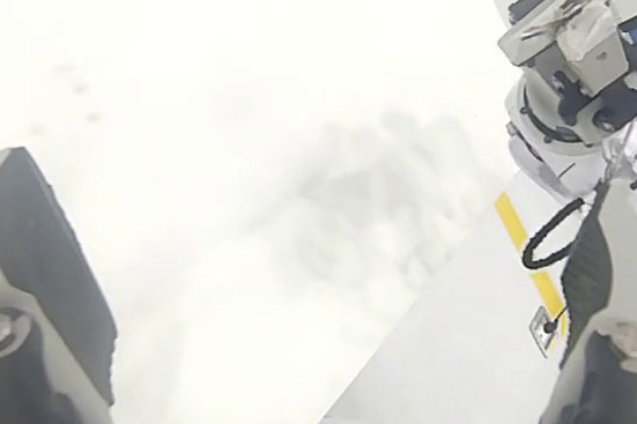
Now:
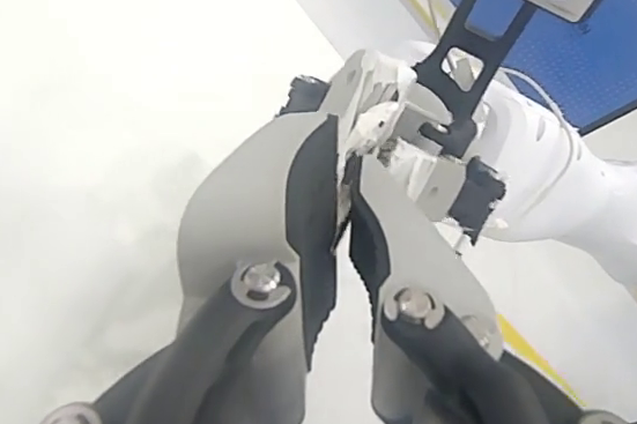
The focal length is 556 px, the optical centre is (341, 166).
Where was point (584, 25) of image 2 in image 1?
out of view
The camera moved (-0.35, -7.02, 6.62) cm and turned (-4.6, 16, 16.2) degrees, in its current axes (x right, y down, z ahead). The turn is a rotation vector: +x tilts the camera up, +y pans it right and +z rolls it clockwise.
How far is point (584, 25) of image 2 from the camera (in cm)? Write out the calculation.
Same point in image 1: out of view, so can't triangulate
Depth by eye: about 309.3 cm
